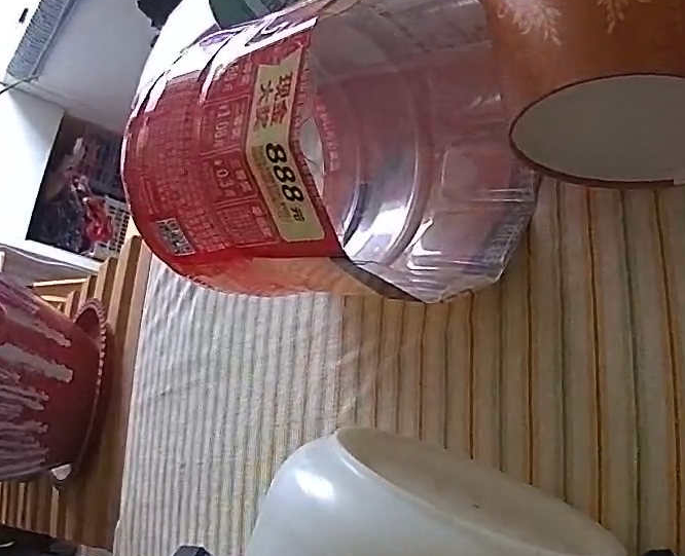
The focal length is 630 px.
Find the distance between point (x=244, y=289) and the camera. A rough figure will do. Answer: Its depth is about 18 cm.
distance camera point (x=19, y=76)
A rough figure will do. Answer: Depth: 224 cm.
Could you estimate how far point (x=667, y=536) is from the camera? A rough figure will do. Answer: About 11 cm from the camera.
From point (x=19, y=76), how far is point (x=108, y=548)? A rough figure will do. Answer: Approximately 240 cm.
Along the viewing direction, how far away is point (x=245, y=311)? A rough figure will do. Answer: Approximately 27 cm.
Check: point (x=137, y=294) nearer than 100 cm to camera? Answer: Yes
